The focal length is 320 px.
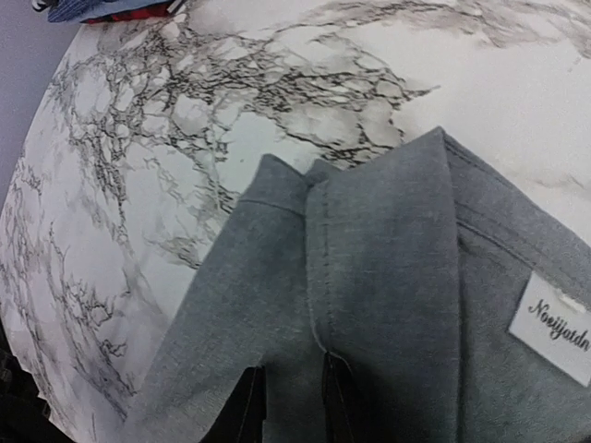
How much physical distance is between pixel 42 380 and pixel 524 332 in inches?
15.48

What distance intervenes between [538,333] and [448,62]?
0.384 feet

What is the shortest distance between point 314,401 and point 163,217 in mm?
130

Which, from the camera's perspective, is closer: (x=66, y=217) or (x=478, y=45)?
(x=478, y=45)

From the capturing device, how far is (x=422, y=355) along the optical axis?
9.4 centimetres

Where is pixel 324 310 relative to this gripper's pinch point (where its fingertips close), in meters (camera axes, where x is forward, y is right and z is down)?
(0.017, 0.012, -0.019)

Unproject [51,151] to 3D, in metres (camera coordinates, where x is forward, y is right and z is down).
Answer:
(0.291, -0.272, -0.077)

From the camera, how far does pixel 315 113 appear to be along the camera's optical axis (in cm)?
14.4

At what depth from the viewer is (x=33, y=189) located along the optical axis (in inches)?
11.87

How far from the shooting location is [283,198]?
0.129 metres

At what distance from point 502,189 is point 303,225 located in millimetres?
79

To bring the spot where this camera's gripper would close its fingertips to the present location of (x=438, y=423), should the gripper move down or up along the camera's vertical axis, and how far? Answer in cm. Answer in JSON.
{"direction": "down", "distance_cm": 1.9}

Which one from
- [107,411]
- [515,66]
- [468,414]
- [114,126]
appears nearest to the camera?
[468,414]

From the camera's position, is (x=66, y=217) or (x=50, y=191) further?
(x=50, y=191)

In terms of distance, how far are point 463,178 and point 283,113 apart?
89 millimetres

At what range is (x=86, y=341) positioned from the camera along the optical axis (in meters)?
0.199

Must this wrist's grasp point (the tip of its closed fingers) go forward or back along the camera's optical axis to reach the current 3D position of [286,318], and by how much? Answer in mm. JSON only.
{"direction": "forward", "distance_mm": 21}

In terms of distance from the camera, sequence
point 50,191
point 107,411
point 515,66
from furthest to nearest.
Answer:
point 50,191 > point 107,411 > point 515,66

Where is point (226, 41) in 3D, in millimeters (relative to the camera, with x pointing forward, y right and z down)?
(183, -40, -116)

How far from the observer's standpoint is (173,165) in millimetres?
181

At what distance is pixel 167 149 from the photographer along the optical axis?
0.186 m

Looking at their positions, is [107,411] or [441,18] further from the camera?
[107,411]

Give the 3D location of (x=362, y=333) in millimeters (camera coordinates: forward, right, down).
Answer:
(103, 26, 40)

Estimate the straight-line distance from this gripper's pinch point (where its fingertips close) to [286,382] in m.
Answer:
0.015

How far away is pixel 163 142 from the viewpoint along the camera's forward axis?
19.0 cm

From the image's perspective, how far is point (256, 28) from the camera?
0.174 metres

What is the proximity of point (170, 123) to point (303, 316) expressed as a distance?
0.149 m
